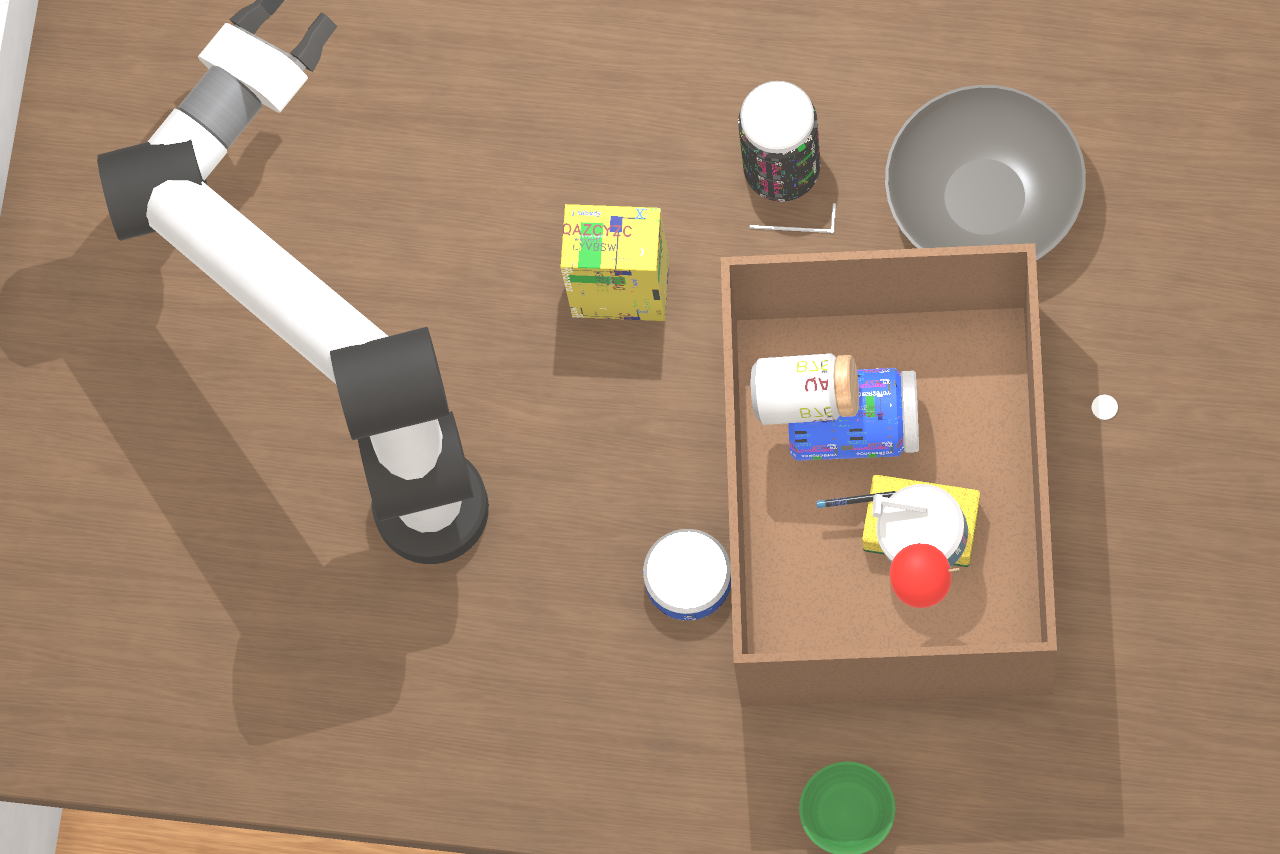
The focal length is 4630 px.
Measured from the camera, the box at pixel (615, 262) is 445cm away.
Measured from the camera, the can at pixel (687, 574) is 447cm away.
Measured from the camera, the jar at pixel (779, 141) is 448cm away.
Measured from the camera, the bowl at pixel (985, 171) is 461cm away.
